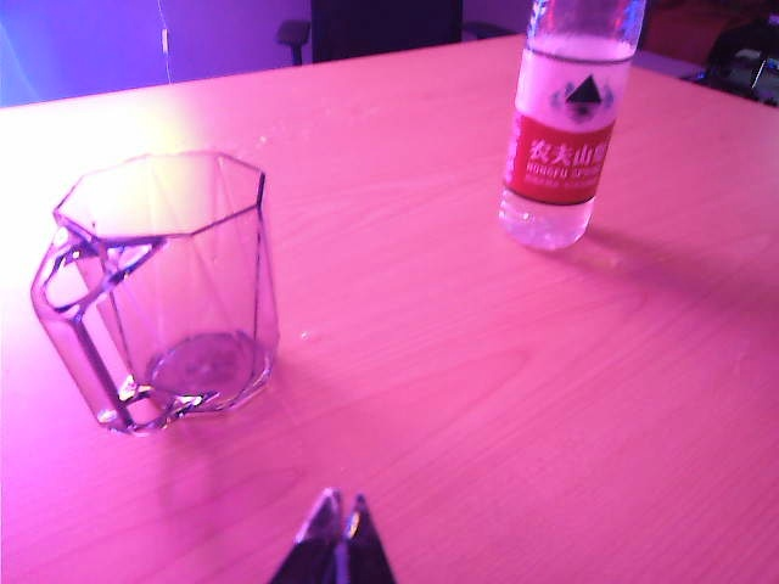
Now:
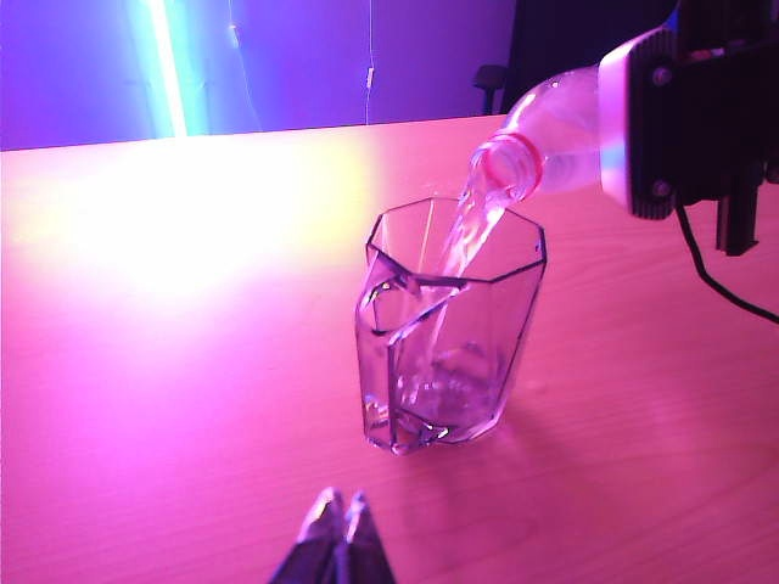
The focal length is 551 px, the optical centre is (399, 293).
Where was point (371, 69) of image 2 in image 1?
[165, 31]
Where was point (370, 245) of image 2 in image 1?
[56, 213]
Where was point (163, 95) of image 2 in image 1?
out of view
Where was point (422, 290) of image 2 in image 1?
[110, 253]
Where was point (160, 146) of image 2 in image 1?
out of view
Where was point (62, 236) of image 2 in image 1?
out of view
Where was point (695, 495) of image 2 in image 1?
[455, 407]
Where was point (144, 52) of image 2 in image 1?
out of view
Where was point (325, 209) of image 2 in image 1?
hidden
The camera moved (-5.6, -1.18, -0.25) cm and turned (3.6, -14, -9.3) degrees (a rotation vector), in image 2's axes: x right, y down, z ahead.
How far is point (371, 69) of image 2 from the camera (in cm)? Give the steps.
Match in image 1: (165, 31)
Lens distortion: small
With the camera's turn undone = (165, 31) rotated by (-3.6, 14, 9.3) degrees = (353, 65)
Shift in x = 353 - 371 = -18 px
Pixels from centre = 353 - 399 = -46 px
Depth = (focal length * move right - pixels from centre * move ahead) / shift = (551 * (-5.6) - (-46) * (-0.25)) / (-18) = (-3085.6 - 11.5) / (-18) = -3097.1 / (-18) = 172.1 cm
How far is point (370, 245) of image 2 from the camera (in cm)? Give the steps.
Match in image 1: (56, 213)
Lens distortion: small
With the camera's turn undone = (56, 213) rotated by (-3.6, 14, 9.3) degrees = (235, 217)
Shift in x = 235 - 370 = -135 px
Pixels from centre = 235 - 399 = -164 px
Depth = (focal length * move right - pixels from centre * move ahead) / shift = (551 * (-5.6) - (-164) * (-0.25)) / (-135) = (-3085.6 - 41) / (-135) = -3126.6 / (-135) = 23.2 cm
